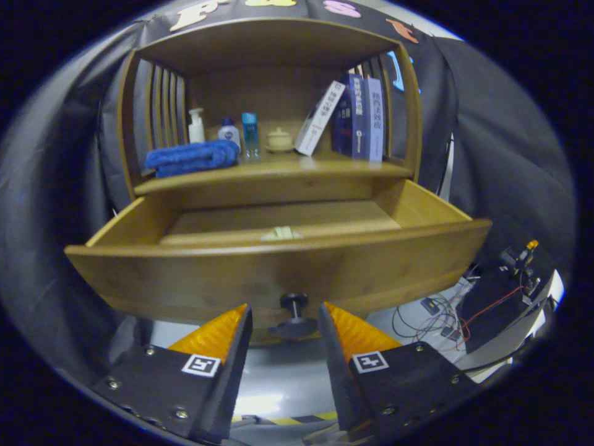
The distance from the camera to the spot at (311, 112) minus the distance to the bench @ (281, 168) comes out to 7.3 in.
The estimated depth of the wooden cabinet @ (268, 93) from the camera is 20.3 in.
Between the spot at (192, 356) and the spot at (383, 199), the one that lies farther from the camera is the spot at (383, 199).
